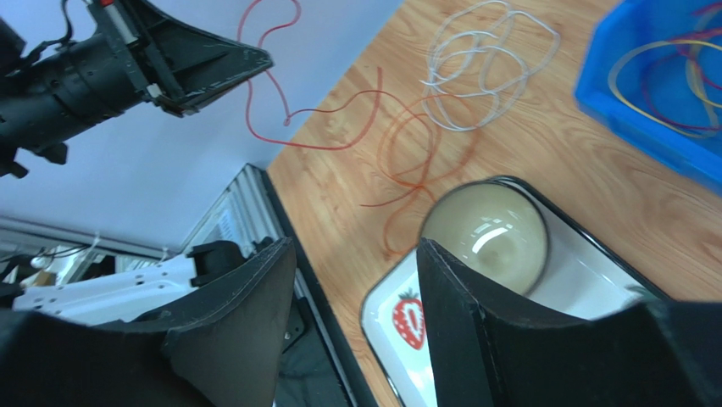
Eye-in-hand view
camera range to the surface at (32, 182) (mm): 631
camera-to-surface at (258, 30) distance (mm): 628
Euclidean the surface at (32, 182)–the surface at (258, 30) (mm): 476
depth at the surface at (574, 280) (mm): 347
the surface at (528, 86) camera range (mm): 442
